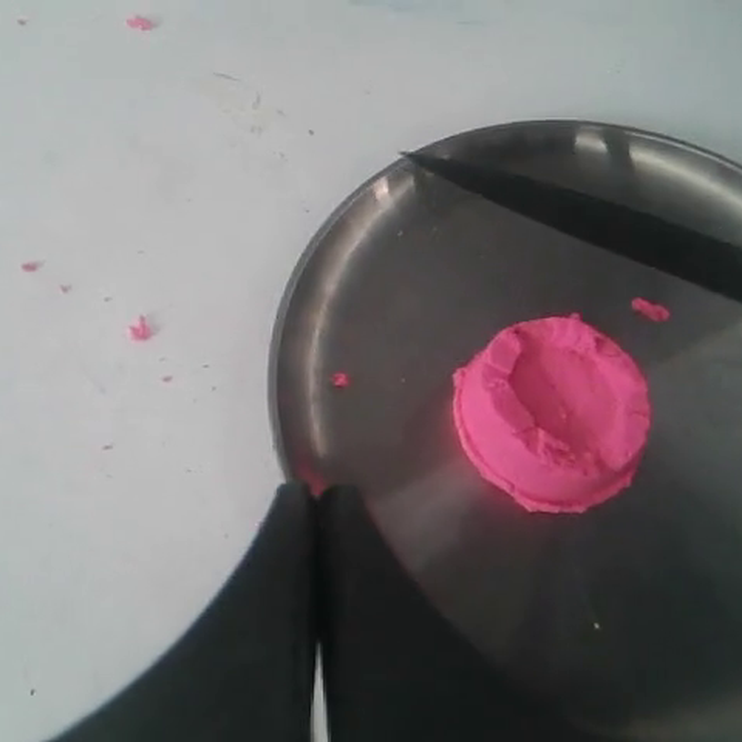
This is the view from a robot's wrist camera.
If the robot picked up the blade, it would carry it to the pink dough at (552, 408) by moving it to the left in the frame.
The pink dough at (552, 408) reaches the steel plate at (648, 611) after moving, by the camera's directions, 31 mm to the right, 71 mm down and 6 mm back.
